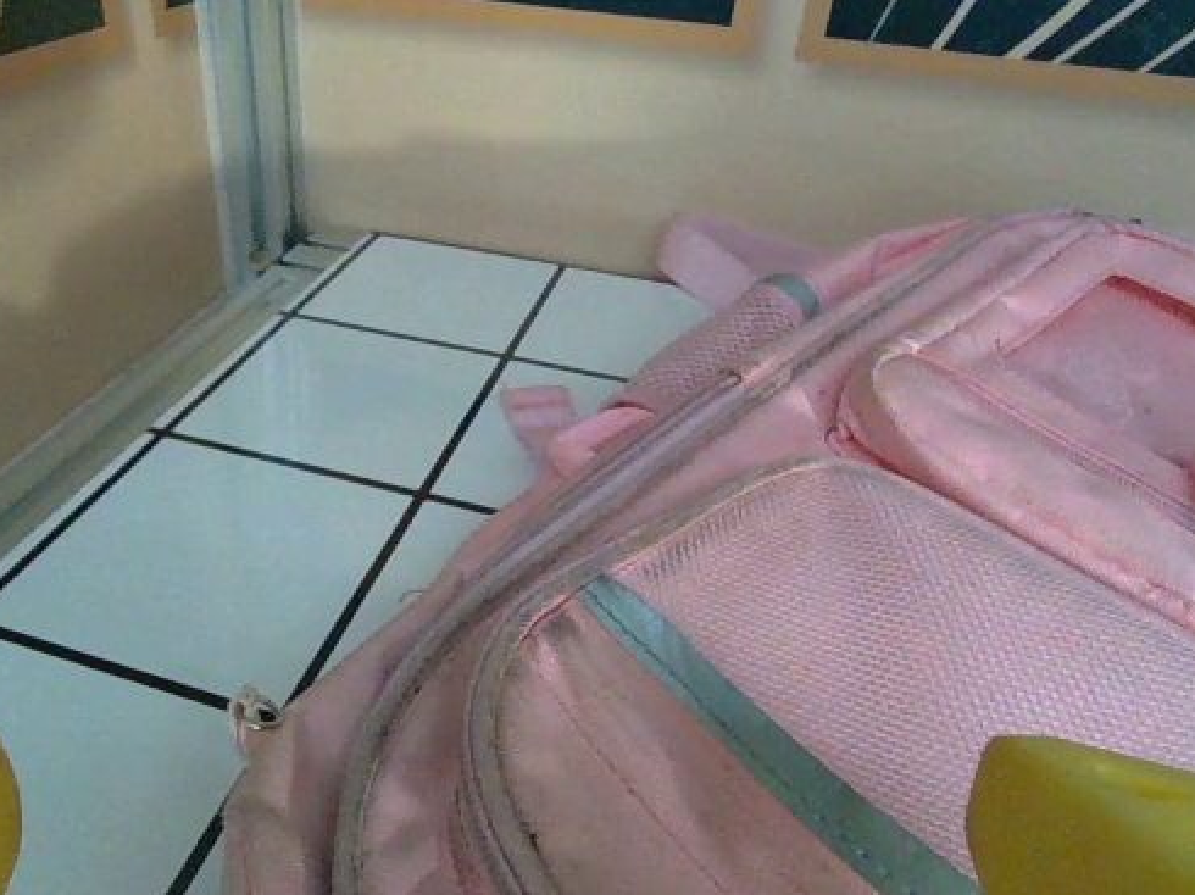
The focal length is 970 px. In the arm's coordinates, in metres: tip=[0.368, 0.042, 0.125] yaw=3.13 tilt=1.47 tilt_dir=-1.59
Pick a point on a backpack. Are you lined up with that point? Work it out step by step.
Backpack: at (847, 645)
Spot straight below the gripper: below the image
Error right in the image: about 0.073 m
Error up in the image: about 0.077 m
Image right, in the arm's axes = (cos(yaw), sin(yaw)) = (cos(3.13), sin(3.13)) = (-1.000, 0.012)
Image up, in the arm's axes = (-sin(yaw), cos(yaw)) = (-0.012, -1.000)
Move = error right * image right + error up * image up = 0.073 * (-1.000, 0.012) + 0.077 * (-0.012, -1.000) = (-0.074, -0.076) m
New position = tip + move = (0.368, 0.042) + (-0.074, -0.076) = (0.294, -0.034) m
Length of the move = sqrt((-0.074)^2 + (-0.076)^2) = 0.106 m
Lined up (within 0.02 m)? 0.106 >= 0.02, so no
